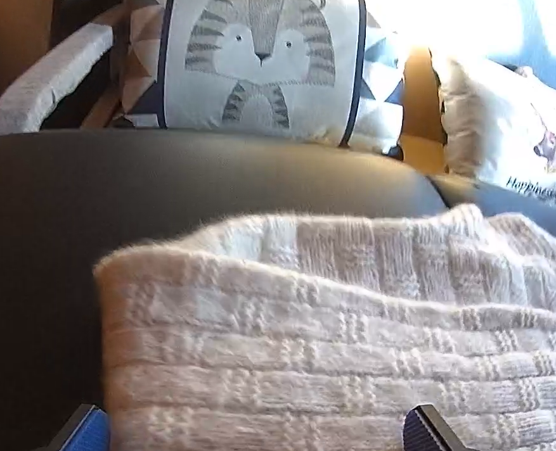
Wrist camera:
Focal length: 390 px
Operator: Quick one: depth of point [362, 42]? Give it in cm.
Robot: Somewhere near 62.3cm.
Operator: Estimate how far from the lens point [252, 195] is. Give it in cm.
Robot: It's 25.1cm away.
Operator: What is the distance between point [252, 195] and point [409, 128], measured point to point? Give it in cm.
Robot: About 62.8cm, straight-line.
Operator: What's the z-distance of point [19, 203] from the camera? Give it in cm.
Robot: Its depth is about 21.5cm.
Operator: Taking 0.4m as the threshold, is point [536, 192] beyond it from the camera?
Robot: yes
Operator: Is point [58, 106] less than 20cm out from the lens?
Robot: no
